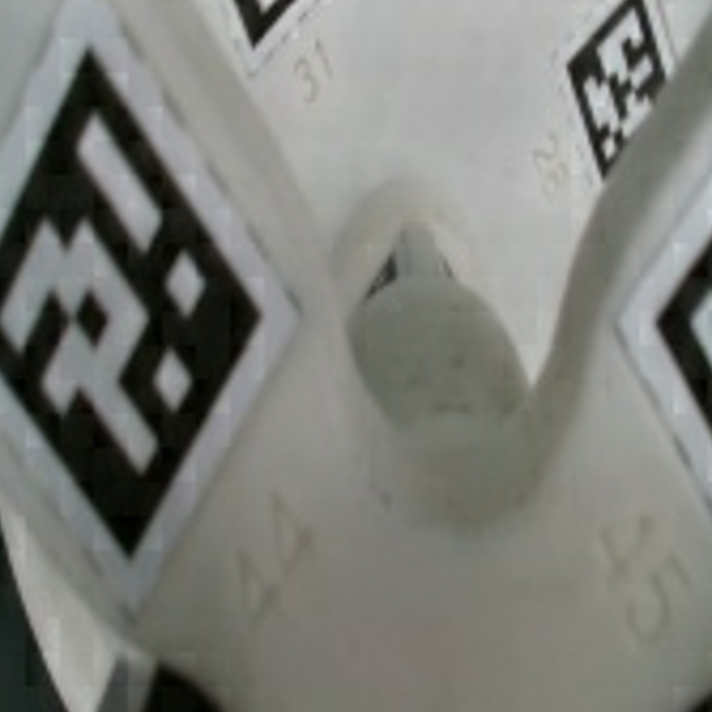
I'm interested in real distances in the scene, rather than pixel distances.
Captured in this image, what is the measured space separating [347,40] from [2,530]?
11.8 centimetres

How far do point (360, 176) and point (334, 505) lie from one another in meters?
0.118

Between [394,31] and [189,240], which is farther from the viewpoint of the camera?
[394,31]

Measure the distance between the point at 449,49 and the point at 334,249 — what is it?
0.041m

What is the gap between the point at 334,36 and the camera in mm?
166

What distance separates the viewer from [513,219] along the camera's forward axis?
0.562 ft

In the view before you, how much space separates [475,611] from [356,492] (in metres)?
0.012

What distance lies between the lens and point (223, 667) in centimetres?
6.2

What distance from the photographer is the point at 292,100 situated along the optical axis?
0.554ft

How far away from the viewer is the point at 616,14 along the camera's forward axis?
0.161 metres

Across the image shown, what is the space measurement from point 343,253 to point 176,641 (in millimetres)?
111

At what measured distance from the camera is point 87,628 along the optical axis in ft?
0.603

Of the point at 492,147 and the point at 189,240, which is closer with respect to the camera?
the point at 189,240

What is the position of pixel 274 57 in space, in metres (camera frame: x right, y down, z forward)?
(-0.020, -0.041, 0.167)

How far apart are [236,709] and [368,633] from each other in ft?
0.042

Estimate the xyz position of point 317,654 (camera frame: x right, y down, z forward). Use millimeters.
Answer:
(-3, 15, 61)

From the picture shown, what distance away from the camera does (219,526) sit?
0.059 meters

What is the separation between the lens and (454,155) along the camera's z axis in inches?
6.67

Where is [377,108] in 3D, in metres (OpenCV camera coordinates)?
(0.005, -0.035, 0.168)

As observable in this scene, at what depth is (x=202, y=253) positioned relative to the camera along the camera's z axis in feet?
0.178

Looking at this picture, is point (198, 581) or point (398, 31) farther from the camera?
point (398, 31)
